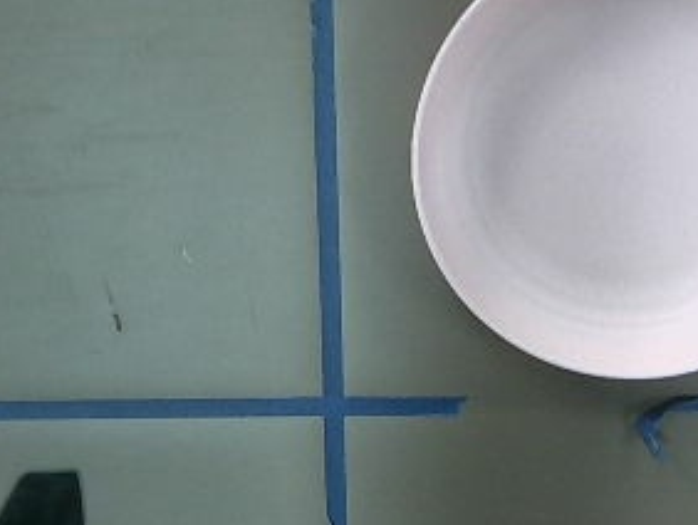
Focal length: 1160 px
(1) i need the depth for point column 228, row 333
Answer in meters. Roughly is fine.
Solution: Its depth is about 0.55 m.
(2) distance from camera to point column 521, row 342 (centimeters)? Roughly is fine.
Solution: About 51 cm from the camera.
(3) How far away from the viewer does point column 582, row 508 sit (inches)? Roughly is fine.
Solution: It's about 22 in away.
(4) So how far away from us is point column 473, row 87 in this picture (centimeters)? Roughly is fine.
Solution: It's about 49 cm away.
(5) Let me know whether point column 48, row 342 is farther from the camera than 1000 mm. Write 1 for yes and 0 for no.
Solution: 0
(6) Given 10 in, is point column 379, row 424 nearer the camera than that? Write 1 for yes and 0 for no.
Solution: 0
